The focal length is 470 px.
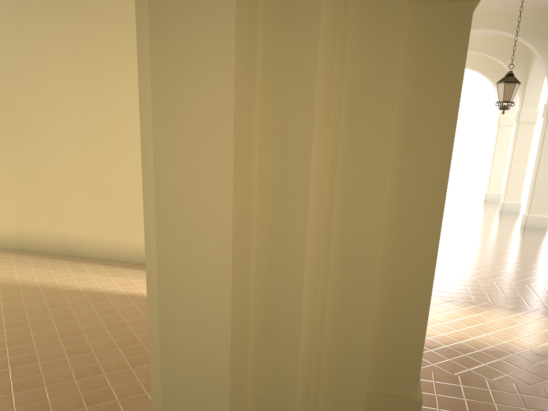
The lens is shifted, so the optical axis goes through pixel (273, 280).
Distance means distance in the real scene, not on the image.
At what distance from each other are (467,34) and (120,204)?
7.55m

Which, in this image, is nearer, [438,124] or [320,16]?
[320,16]

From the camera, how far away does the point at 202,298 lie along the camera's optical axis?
2.07 meters

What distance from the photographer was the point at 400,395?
4.23 meters

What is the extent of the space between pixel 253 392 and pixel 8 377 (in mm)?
3768

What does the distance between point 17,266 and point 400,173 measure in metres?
8.04

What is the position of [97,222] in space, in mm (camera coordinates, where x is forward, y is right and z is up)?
(9672, -3650, 1184)

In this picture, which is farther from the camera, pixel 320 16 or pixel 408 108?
pixel 408 108

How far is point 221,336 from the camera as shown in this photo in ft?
6.88

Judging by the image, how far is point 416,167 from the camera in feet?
12.1

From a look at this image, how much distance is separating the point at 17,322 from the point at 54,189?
415cm

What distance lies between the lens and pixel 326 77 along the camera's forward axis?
2296 millimetres

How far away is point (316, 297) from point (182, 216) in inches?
43.5

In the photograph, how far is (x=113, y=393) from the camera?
4.86 m

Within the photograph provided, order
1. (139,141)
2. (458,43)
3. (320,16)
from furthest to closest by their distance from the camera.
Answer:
(139,141) > (458,43) > (320,16)

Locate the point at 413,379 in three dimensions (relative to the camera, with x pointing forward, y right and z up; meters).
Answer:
(4.16, 1.24, -0.88)

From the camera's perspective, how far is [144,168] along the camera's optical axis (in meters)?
2.34

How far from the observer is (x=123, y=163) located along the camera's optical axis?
9.16 m

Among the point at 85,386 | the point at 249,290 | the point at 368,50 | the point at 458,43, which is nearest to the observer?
the point at 249,290

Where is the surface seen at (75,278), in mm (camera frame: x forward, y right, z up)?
(8515, -3612, 31)

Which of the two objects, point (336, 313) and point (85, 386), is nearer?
point (336, 313)

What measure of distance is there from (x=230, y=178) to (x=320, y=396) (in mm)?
1949

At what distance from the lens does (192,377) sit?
2.20m
